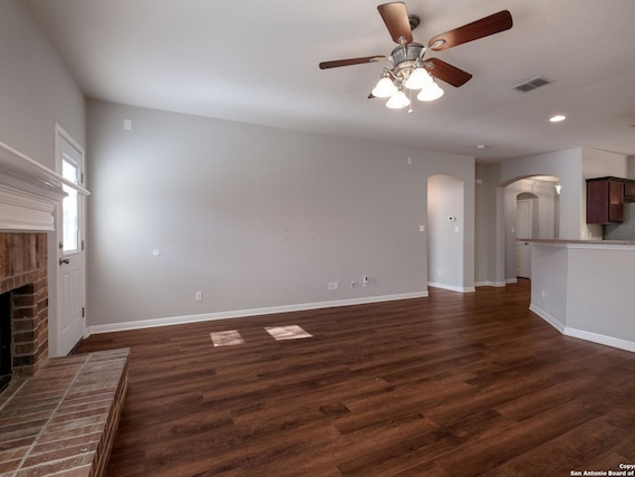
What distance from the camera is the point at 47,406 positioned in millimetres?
1610

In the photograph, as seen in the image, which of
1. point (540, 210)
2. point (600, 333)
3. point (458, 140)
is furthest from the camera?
point (540, 210)

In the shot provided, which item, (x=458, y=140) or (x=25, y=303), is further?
(x=458, y=140)

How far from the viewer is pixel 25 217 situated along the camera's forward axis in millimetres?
1756

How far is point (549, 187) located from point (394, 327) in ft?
23.8

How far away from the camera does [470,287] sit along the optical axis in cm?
654

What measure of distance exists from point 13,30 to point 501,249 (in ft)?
27.2

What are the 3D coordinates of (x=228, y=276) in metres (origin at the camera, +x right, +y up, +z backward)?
(-1.26, -0.53, -4.33)

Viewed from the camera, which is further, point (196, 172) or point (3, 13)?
point (196, 172)

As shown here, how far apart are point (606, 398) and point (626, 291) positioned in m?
1.63

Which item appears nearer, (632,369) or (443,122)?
(632,369)

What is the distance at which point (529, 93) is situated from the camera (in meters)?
3.50

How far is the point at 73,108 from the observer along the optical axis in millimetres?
3071

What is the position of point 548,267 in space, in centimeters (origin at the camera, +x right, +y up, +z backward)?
(321, -40, -441)

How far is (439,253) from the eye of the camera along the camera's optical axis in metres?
7.06

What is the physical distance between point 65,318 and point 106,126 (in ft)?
7.35

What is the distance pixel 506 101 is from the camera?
372 cm

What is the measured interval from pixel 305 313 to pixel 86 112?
3783mm

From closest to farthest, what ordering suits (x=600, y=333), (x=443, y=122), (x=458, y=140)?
(x=600, y=333) < (x=443, y=122) < (x=458, y=140)

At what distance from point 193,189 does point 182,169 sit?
0.95 ft

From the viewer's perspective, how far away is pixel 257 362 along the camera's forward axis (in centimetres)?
291

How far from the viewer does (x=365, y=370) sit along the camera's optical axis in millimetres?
2779

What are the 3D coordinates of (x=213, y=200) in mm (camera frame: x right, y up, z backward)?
(-1430, 521, -4215)
